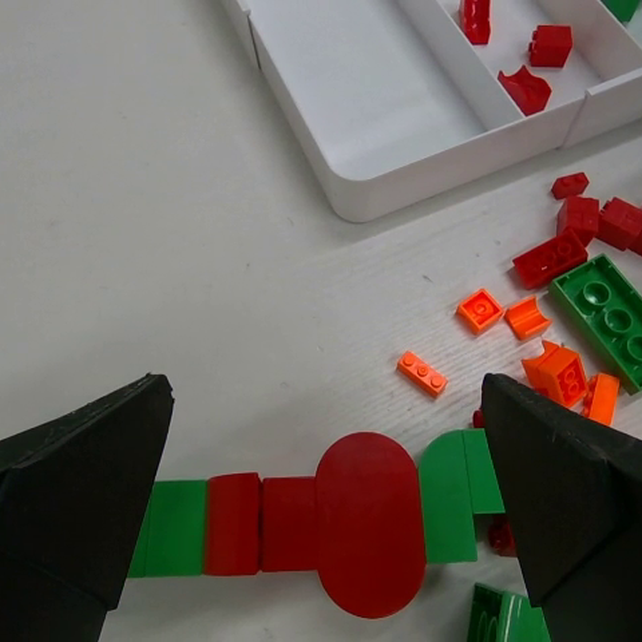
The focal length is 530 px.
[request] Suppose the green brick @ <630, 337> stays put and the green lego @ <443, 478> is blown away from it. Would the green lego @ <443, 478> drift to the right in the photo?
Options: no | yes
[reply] no
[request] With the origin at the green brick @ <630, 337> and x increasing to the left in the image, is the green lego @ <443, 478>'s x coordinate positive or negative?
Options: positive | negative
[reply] positive
